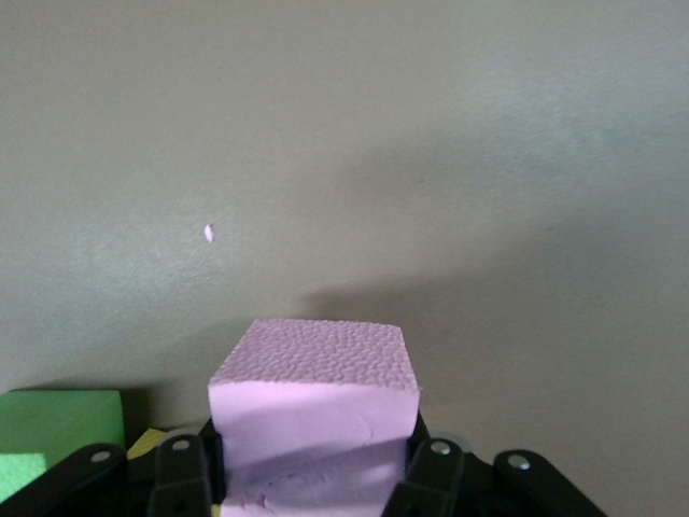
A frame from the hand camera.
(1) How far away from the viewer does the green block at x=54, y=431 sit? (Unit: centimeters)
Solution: Estimated at 18.2 cm.
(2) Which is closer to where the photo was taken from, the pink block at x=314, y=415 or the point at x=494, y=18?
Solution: Looks like the pink block at x=314, y=415.
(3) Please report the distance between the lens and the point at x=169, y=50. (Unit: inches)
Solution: About 7.9 in from the camera.
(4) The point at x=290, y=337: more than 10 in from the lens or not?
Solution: nope
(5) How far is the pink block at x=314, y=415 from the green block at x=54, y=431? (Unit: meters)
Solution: Just about 0.140 m.
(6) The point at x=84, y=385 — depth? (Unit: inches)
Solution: The depth is 8.7 in.
